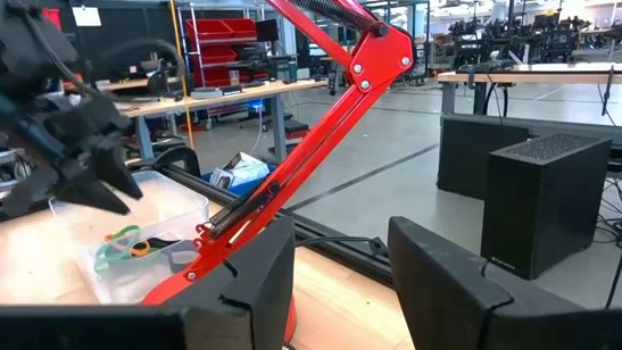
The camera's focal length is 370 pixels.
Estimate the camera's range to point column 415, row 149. 370 cm
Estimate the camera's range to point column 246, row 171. 244 cm
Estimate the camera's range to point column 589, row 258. 185 cm
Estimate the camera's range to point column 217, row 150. 346 cm
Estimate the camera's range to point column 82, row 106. 38 cm
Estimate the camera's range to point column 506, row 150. 170 cm
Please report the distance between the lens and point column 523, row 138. 224 cm
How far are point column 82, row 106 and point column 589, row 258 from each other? 225 cm
